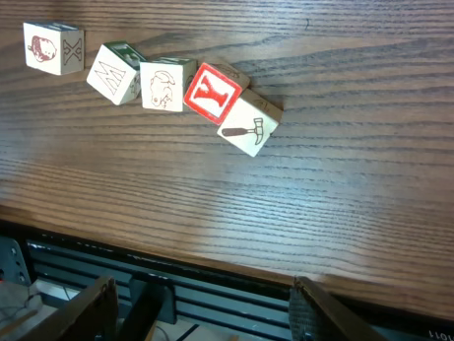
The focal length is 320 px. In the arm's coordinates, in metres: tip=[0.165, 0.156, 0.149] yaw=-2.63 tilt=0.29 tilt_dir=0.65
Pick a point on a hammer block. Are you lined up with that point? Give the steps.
Hammer block: pixel (249, 124)
Going straight down, the gripper lands at: (259, 142)
Offset right in the image ≈ -0.008 m
Offset up in the image ≈ 0.011 m
Image right, in the arm's axes = (cos(yaw), sin(yaw)) = (cos(-2.63), sin(-2.63)) = (-0.872, -0.490)
Image up, in the arm's axes = (-sin(yaw), cos(yaw)) = (0.490, -0.872)
Move = offset right × image right + offset up × image up = -0.008 × (-0.872, -0.490) + 0.011 × (0.490, -0.872) = (0.012, -0.006) m
New position = tip + move = (0.165, 0.156) + (0.012, -0.006) = (0.177, 0.150) m
Distance to move = √(0.012² + (-0.006)²) = 0.013 m
Lined up (within 0.02 m)? 0.013 < 0.02, so yes
